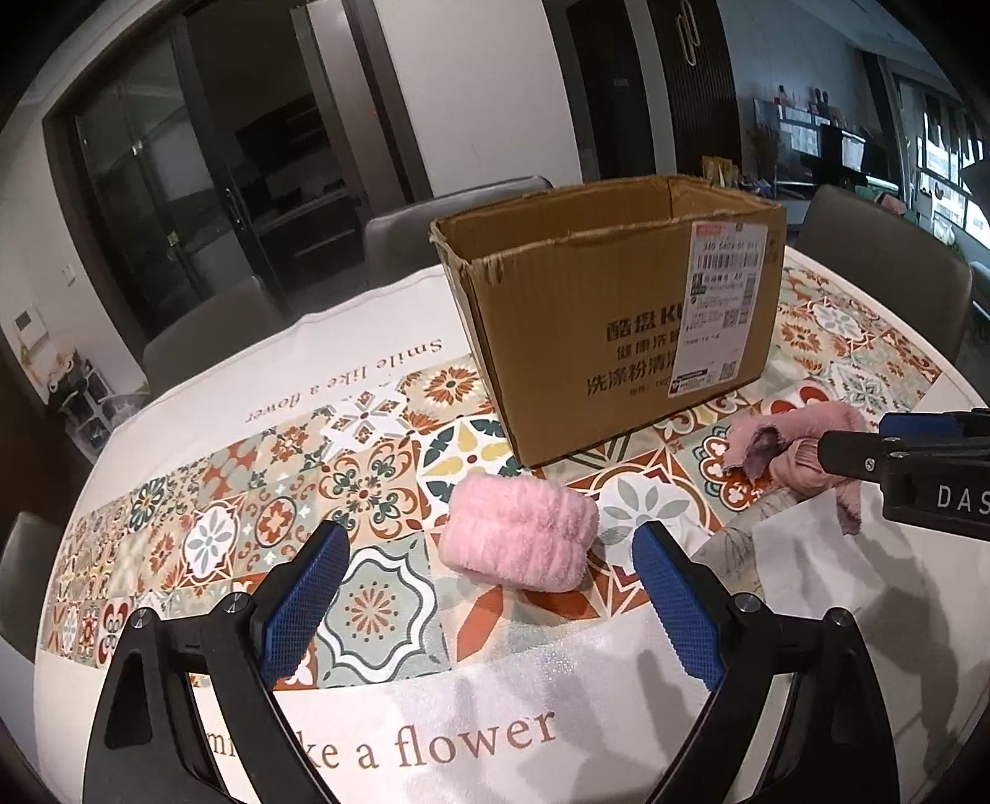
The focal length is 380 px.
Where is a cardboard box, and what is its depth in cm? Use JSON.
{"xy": [568, 283], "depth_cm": 17.8}
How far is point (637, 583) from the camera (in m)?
0.191
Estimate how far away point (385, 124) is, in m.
1.015
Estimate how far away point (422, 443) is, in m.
0.311
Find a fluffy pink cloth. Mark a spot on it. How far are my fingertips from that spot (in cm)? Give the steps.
Where the fingertips would meet: pixel (490, 519), depth ≈ 13.1 cm
Fluffy pink cloth: pixel (524, 531), depth ≈ 17.1 cm
Forward = object depth − fingertip depth = 17.1 − 13.1 = 4.0 cm
Right of the fingertips ≈ 1.6 cm
Down from the fingertips ≈ 1.7 cm
Straight-line distance = √(forward² + right² + down²) = √(4.0² + 1.6² + 1.7²) = 4.6 cm
